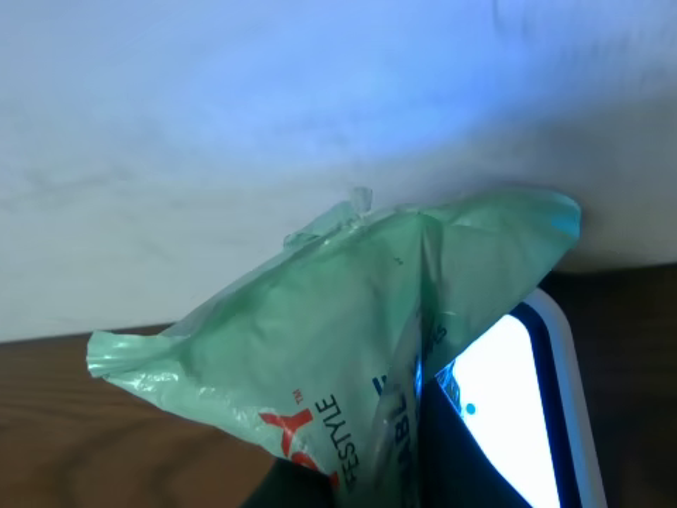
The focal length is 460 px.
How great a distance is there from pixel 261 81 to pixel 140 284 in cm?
17.1

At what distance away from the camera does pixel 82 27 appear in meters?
0.134

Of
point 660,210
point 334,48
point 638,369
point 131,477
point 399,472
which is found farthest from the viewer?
point 131,477

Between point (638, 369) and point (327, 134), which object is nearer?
point (327, 134)

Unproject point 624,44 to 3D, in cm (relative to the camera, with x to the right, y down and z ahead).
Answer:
(7.9, -5.8, 12.0)

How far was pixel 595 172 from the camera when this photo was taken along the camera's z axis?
0.531ft

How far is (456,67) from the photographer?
13.2cm

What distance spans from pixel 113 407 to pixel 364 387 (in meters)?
0.295

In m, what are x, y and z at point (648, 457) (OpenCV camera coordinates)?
(0.131, 0.086, 0.184)

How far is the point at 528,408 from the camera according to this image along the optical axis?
14.0 centimetres

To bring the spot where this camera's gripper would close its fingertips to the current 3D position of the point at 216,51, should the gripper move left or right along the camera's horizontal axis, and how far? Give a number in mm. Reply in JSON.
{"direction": "left", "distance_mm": 42}

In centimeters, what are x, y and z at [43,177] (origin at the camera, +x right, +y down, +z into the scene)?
(-12.1, -3.2, 19.3)

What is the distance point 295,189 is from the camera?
18.7cm

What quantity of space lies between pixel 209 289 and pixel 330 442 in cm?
21.3

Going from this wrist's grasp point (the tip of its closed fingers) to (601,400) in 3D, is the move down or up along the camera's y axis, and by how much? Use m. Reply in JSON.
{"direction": "down", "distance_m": 0.033}

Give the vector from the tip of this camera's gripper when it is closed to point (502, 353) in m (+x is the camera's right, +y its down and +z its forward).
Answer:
(0.049, -0.001, 0.054)

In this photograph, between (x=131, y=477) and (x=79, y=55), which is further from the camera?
(x=131, y=477)

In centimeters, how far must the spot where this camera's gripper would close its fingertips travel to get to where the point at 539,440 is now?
7.3

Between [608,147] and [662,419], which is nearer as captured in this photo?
[608,147]

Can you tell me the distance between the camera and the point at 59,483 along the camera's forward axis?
0.296m

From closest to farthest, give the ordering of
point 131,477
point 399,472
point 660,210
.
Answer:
point 399,472 < point 660,210 < point 131,477

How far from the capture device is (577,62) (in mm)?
126

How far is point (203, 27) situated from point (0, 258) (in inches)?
8.05

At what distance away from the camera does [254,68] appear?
0.140 m

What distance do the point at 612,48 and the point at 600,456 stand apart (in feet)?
0.543

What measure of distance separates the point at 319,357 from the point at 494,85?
10.7 centimetres

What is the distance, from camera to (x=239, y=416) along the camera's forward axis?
2.74 inches
